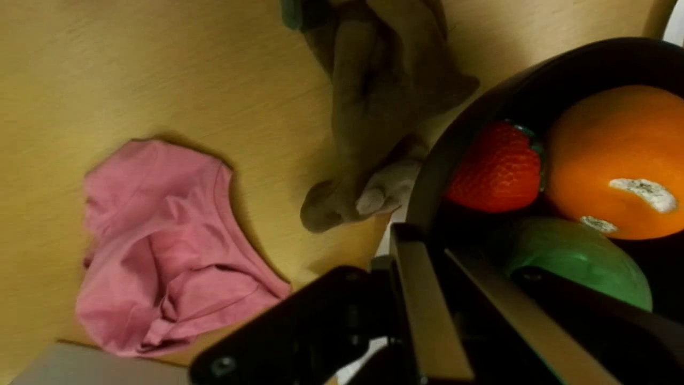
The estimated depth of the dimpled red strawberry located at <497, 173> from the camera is 0.164 m.
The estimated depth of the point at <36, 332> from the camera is 0.531 m.
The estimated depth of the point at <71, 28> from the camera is 0.330 m.
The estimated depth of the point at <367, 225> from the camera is 0.395 m.
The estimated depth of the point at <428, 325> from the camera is 0.089 m.
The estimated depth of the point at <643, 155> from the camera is 0.141 m.
